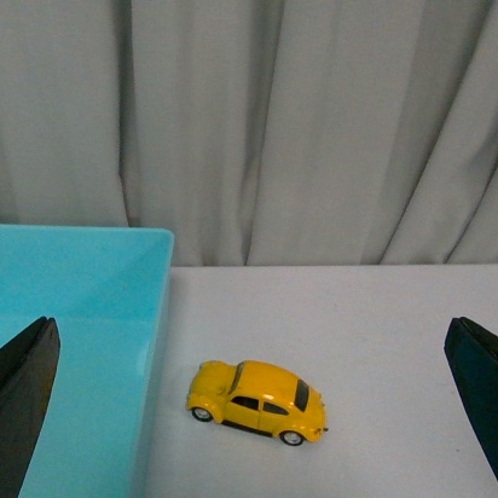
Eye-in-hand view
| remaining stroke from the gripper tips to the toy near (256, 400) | 159 millimeters. |
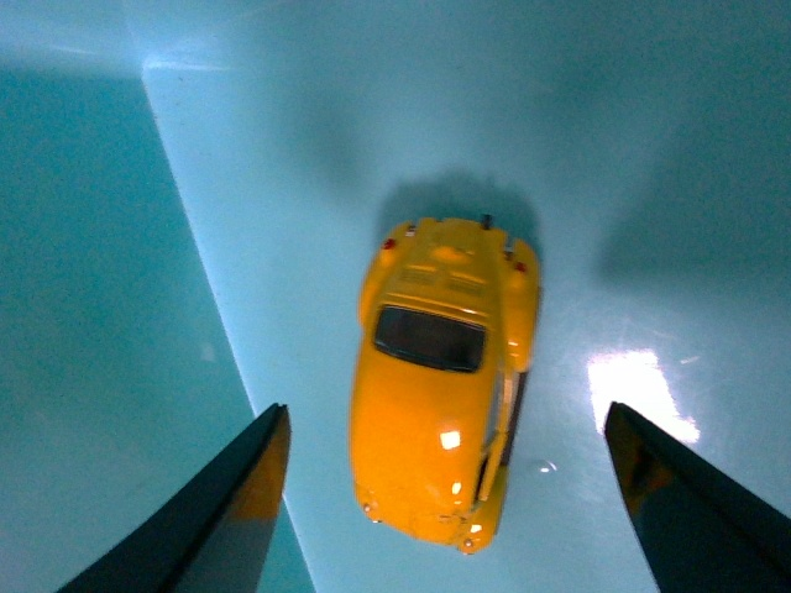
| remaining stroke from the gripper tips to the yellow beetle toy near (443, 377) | 12 millimeters. |
